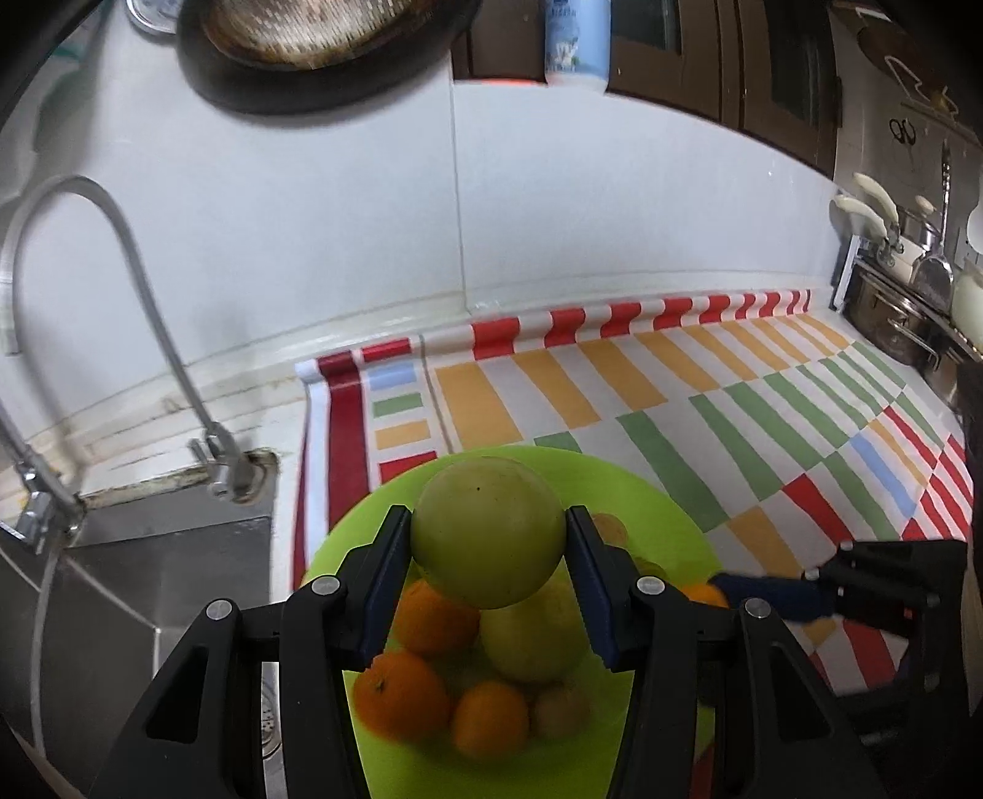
The large green apple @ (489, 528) is the target; the vertical direction the orange @ (489, 725) needs to travel in the image is up.
the on-screen vertical direction for getting the orange @ (489, 725) to the lime-green plate @ (578, 481) is up
the orange @ (489, 725) is the destination; in depth from the camera, the lime-green plate @ (578, 481) goes closer
